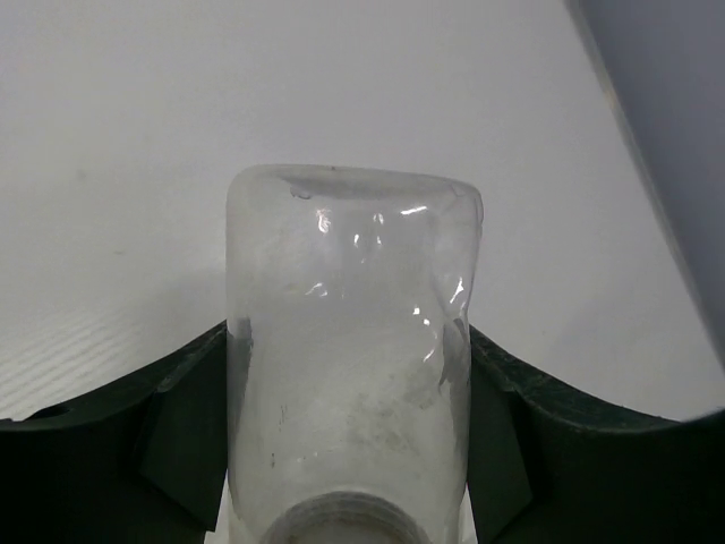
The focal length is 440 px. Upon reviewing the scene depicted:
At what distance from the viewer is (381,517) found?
121 millimetres

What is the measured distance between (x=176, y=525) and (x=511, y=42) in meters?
0.43

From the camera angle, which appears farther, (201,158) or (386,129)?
(386,129)

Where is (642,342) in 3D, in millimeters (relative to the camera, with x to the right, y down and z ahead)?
(266, 62, 421)

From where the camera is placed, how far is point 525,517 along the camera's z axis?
74 mm

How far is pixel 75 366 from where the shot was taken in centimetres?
24.7

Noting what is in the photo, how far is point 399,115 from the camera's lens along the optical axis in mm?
338

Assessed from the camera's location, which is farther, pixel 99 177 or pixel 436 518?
pixel 99 177

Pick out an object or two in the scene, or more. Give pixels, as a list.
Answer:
- small clear bottle (351, 341)

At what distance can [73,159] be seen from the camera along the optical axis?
10.01 inches

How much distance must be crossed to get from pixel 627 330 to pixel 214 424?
1.363 ft

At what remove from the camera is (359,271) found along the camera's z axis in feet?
0.54

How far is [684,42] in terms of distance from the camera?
417 millimetres

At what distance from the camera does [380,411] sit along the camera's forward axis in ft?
0.44

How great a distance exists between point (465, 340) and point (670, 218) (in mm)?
455

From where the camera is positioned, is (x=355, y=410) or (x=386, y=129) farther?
(x=386, y=129)

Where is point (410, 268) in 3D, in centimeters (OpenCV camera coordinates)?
(1.7, -0.4, 17.3)

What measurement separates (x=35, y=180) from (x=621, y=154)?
1.564 feet
